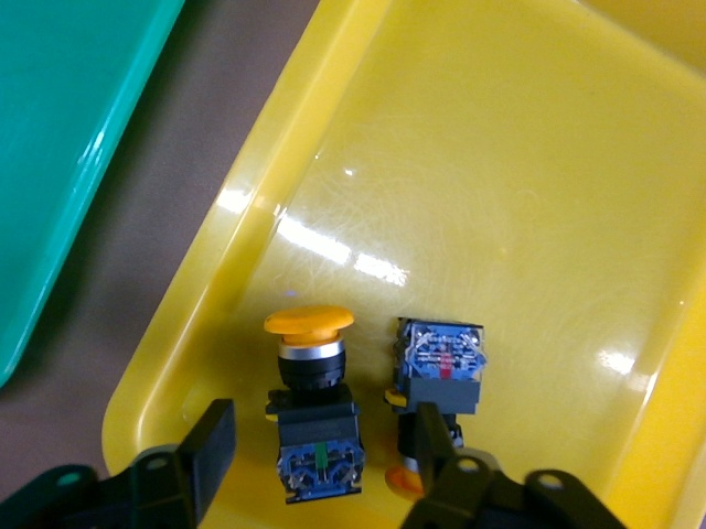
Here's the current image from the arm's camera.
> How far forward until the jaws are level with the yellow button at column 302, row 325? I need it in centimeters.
About 1.5 centimeters.
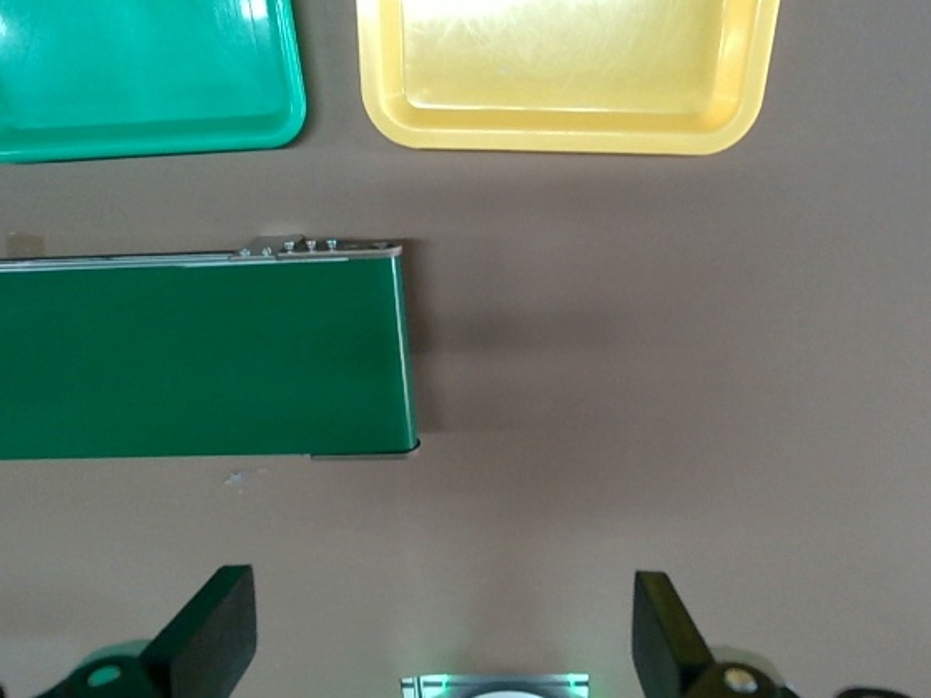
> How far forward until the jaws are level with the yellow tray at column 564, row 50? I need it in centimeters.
About 29.9 centimeters.
